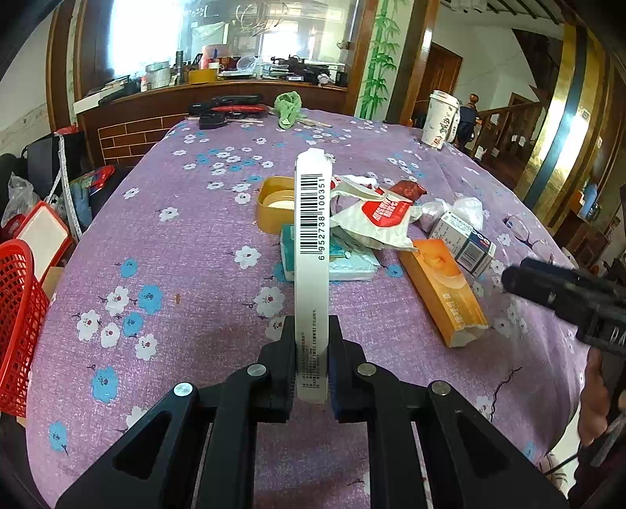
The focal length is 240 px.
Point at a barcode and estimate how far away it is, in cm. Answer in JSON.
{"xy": [313, 250], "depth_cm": 9.4}
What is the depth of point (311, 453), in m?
0.104
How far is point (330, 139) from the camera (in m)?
0.461
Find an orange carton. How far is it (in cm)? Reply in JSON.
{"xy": [446, 289], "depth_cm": 17.6}
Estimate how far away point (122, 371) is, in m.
0.111
